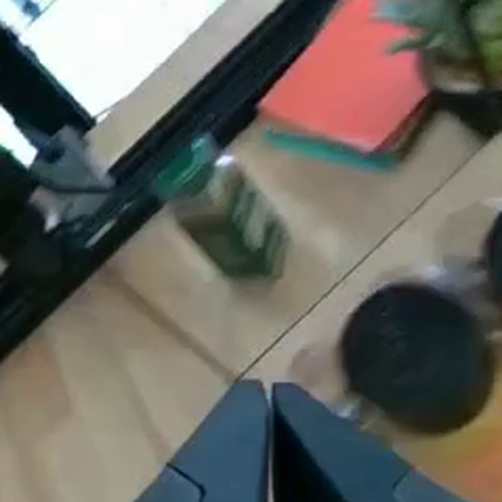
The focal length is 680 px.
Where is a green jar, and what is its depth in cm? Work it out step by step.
Pixel: (225, 217)
Edges: (195, 242), (257, 191)
Apparent size = √((257 − 195)² + (242 − 191)²) = 80 px
True size ≈ 5.1 cm
Distance from the camera = focal length × true size / apparent size = 680 × 5.1 / 80 = 43.3 cm
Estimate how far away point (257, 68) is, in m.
0.588
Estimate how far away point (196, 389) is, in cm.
45.5
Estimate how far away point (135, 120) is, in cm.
66.5
